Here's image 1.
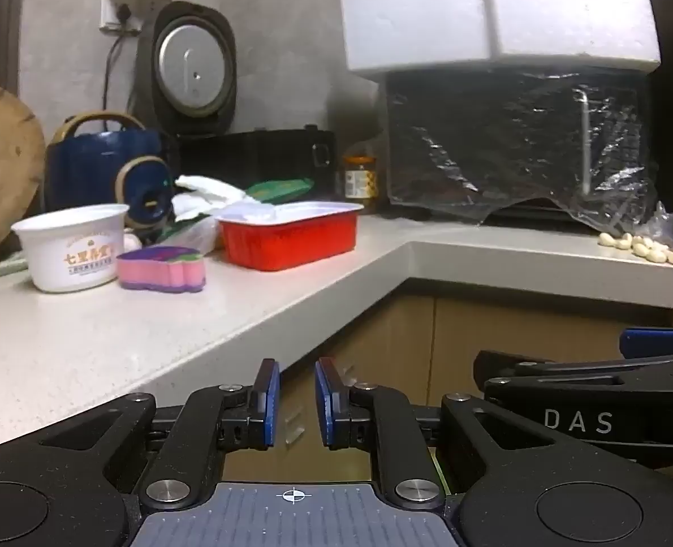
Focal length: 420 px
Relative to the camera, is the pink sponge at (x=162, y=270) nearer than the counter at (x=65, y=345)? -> No.
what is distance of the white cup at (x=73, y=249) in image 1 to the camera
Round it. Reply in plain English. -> 0.37 m from the camera.
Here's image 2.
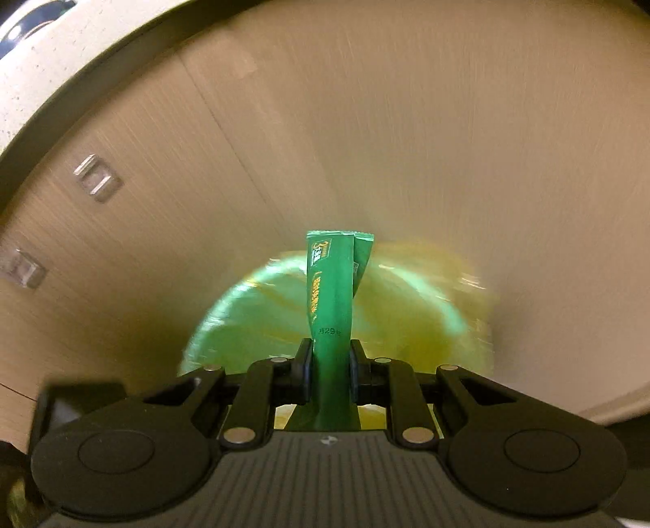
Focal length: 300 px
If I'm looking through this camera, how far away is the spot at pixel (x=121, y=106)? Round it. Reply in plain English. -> Looks like 0.16 m.
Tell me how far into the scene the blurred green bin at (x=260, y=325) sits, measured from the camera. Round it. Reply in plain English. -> About 0.35 m.
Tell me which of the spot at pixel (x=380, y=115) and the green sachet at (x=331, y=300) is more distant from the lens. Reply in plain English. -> Probably the spot at pixel (x=380, y=115).
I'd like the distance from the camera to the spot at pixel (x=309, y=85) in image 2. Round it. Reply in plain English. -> It's 0.18 m away.
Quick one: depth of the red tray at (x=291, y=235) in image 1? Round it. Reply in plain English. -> The red tray at (x=291, y=235) in image 1 sits about 0.46 m away.
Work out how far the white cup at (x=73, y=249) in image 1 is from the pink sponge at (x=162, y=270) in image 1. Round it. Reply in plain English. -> Approximately 0.10 m.
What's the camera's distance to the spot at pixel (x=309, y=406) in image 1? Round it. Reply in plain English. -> The camera is 0.41 m from the spot at pixel (x=309, y=406) in image 1.
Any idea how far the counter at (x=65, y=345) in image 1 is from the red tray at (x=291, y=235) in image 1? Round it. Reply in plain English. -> The distance is about 0.26 m.
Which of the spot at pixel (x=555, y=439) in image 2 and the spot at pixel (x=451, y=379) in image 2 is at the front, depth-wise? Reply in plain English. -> I'd say the spot at pixel (x=555, y=439) in image 2.
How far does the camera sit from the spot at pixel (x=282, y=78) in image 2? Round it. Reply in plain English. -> It's 0.19 m away.
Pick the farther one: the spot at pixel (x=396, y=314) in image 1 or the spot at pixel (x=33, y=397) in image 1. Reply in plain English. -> The spot at pixel (x=396, y=314) in image 1, it's more distant.
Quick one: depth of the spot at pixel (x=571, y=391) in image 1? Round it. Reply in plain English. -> That's 0.11 m.
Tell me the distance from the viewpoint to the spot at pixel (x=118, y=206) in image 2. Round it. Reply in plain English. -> Looks like 0.20 m.
